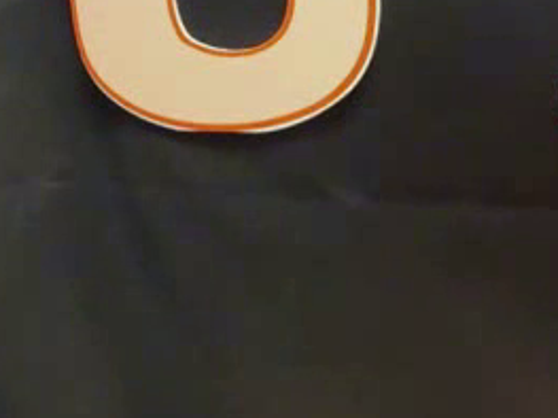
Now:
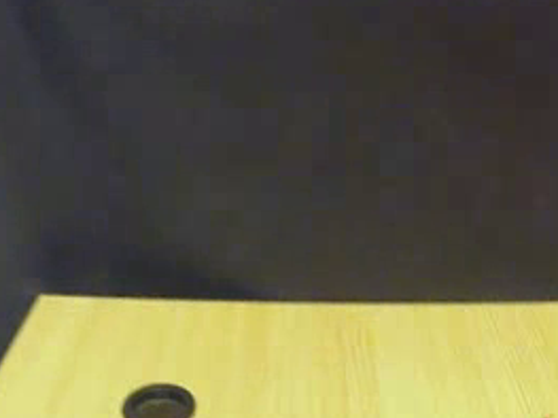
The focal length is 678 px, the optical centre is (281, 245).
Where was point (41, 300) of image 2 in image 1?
out of view
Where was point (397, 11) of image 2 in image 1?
[443, 236]
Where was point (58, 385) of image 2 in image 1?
out of view
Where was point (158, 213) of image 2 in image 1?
[240, 400]
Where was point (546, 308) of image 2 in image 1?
out of view
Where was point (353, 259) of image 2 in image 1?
out of view
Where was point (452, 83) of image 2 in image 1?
[493, 296]
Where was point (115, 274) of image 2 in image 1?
out of view
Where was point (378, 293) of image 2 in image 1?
out of view
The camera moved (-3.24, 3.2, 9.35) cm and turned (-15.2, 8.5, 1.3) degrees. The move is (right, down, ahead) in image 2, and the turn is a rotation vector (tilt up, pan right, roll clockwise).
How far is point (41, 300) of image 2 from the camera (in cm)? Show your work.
Match in image 1: out of view, so can't triangulate
Depth ≈ 65.2 cm
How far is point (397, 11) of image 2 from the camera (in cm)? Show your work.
Match in image 1: (443, 236)
Lens distortion: too large to triangulate
Depth ≈ 46.3 cm
